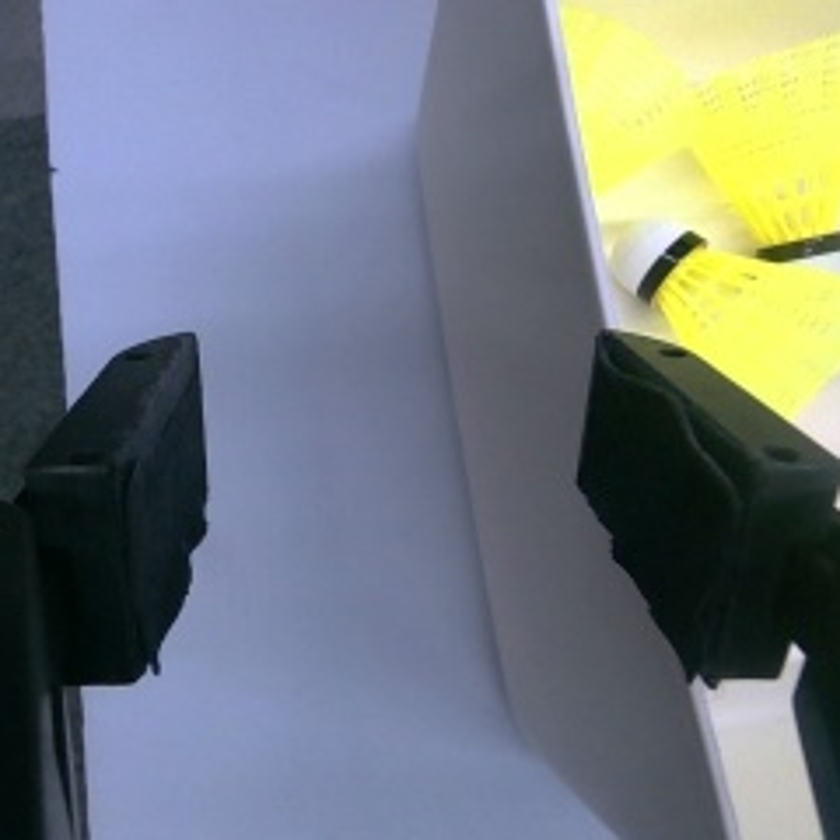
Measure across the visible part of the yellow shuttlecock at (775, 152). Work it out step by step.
Actual size ≈ 6.0 cm
Opposite edges: (759, 242), (796, 46)
Size in pixels = √((796 - 759)² + (242 - 46)²) = 199 px
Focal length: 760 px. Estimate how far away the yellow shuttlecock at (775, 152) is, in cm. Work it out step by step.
Distance = focal length × actual size / size in pixels = 760 × 6.0 / 199 = 22.9 cm
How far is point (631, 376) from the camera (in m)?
0.096
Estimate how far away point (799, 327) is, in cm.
22.5
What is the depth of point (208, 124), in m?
0.279
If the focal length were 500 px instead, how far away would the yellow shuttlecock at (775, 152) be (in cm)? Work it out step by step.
Distance = focal length × actual size / size in pixels = 500 × 6.0 / 199 = 15.1 cm
